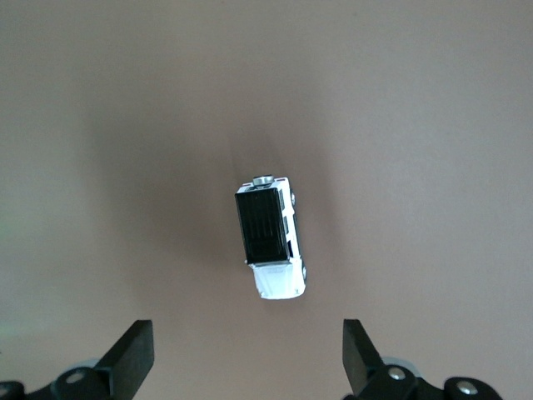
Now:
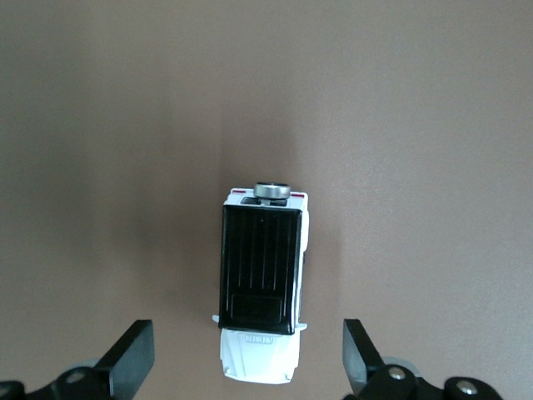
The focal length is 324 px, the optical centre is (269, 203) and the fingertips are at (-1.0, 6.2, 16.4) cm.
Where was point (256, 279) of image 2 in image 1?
[261, 232]
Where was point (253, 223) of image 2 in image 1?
[252, 200]
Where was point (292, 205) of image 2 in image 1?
[273, 186]
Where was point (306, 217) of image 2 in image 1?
[287, 190]
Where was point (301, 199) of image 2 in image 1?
[283, 181]
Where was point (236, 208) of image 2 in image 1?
[241, 194]
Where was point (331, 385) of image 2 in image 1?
[338, 298]
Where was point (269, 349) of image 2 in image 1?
[283, 275]
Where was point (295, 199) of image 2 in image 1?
[277, 182]
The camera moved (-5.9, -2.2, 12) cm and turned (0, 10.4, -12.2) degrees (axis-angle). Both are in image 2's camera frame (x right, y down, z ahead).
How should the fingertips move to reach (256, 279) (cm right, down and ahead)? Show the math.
Match in image 1: (261, 232)
Lens distortion: small
Corrected for the turn = (261, 232) rotated by (0, -10.4, 12.2) degrees = (196, 224)
Disparity in x = 196 − 256 = -60 px
Pixels from centre = 196 − 269 = -73 px
Depth = (focal length × move right − pixels from centre × move ahead) ÷ disparity = (324 × (-5.9) − (-73) × 12) ÷ (-60) = (-1911.6 − (-876)) ÷ (-60) = -1035.6 ÷ (-60) = 17.3 cm
Right of the camera = (x − centre x) × depth ÷ focal length = (256 − 269) × 17.3 ÷ 324 = -0.7 cm
Down from the camera = (y − centre y) × depth ÷ focal length = (279 − 203) × 17.3 ÷ 324 = 4.1 cm
Offset = (right, down, depth) − fingertips = (-0.7, 4.1, 17.3) − (-1.0, 6.2, 16.4) = (0.3, -2.1, 0.9) cm
Between the fingers? no
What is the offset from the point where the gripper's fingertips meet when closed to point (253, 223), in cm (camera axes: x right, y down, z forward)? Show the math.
Match in image 1: (252, 200)
Lens distortion: small
Corrected for the turn = (252, 200) rotated by (0, -10.4, 12.2) degrees = (193, 190)
Disparity in x = 193 − 253 = -60 px
Pixels from centre = 193 − 269 = -76 px
Depth = (focal length × move right − pixels from centre × move ahead) ÷ disparity = (324 × (-5.9) − (-76) × 12) ÷ (-60) = (-1911.6 − (-912)) ÷ (-60) = -999.6 ÷ (-60) = 16.7 cm
Right of the camera = (x − centre x) × depth ÷ focal length = (253 − 269) × 16.7 ÷ 324 = -0.8 cm
Down from the camera = (y − centre y) × depth ÷ focal length = (223 − 203) × 16.7 ÷ 324 = 1.0 cm
Offset = (right, down, depth) − fingertips = (-0.8, 1.0, 16.7) − (-1.0, 6.2, 16.4) = (0.2, -5.2, 0.3) cm
Between the fingers? no
